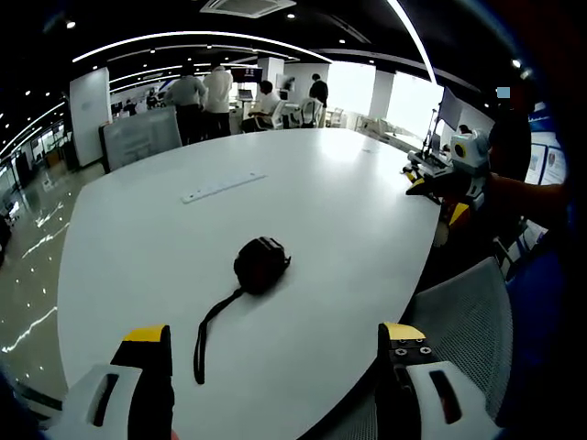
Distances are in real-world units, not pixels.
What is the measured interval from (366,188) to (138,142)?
3.706 ft

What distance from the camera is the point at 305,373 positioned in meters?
0.219

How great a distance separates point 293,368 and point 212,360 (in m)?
0.116

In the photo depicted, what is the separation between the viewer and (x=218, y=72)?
2017mm

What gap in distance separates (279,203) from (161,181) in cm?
44.0

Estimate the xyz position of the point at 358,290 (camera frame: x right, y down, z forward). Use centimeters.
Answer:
(14.1, 10.7, 33.1)

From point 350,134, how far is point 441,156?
967mm

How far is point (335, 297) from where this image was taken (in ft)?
1.046

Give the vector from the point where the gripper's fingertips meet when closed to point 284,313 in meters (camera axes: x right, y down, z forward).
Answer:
(0.002, 0.071, 0.176)

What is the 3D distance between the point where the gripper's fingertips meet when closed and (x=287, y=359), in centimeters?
17.1

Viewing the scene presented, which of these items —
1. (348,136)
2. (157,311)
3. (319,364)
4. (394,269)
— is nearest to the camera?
(319,364)

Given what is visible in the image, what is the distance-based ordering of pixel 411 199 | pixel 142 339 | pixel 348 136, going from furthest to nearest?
pixel 348 136
pixel 411 199
pixel 142 339

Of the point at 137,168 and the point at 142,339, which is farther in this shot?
the point at 137,168

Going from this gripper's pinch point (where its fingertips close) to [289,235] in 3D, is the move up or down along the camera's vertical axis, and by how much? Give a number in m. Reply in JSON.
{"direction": "up", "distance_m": 0.052}

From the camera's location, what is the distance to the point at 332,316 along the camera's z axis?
0.953 feet

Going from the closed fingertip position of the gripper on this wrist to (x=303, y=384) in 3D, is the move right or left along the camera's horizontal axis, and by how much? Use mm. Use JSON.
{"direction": "right", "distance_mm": 26}

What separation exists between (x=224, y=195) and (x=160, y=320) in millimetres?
374

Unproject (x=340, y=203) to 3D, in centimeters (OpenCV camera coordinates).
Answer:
(17.4, -8.6, 55.2)

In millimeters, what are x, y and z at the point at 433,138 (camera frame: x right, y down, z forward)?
(1469, -904, 1299)

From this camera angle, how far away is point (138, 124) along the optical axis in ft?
2.335

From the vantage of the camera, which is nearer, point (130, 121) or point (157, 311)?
point (157, 311)

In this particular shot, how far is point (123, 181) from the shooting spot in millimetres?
593

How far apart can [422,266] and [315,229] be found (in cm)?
29.0

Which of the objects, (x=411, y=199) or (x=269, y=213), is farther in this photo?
(x=411, y=199)

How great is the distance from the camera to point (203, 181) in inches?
23.04

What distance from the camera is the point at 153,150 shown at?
84.9 cm

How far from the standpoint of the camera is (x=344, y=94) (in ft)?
13.481
